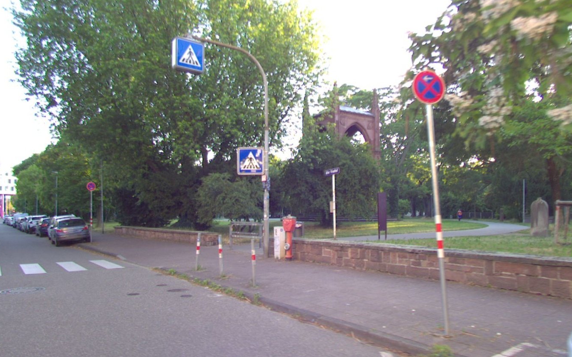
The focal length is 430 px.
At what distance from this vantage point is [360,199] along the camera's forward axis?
26914 millimetres

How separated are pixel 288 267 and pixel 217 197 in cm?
1021

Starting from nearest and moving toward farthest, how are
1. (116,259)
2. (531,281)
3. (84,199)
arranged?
(531,281) → (116,259) → (84,199)

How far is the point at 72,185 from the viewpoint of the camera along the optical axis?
160ft

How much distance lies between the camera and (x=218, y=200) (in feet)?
62.3

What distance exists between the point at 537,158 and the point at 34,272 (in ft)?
78.1

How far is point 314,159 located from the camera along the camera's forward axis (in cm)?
2862

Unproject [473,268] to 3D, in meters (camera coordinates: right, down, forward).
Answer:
(3.45, 1.60, 7.65)

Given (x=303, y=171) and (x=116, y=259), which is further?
(x=303, y=171)

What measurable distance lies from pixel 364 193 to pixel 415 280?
64.3 feet

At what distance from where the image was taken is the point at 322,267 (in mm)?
10544

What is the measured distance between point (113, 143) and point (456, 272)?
856 inches

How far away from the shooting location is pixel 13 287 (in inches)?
352

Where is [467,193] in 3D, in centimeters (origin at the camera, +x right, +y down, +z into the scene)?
(3321, 269, 7691)

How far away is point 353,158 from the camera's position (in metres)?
28.4

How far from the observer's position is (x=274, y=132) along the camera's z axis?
84.3 feet

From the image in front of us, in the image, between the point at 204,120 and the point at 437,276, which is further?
the point at 204,120

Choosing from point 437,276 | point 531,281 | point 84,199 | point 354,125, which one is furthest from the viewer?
point 84,199

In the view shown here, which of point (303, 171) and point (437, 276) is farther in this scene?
point (303, 171)

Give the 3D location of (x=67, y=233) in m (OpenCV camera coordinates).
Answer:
(-11.70, 2.92, 23.11)

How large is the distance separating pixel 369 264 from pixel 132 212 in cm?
2846

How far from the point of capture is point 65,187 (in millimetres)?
48371

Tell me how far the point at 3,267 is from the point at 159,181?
1047cm
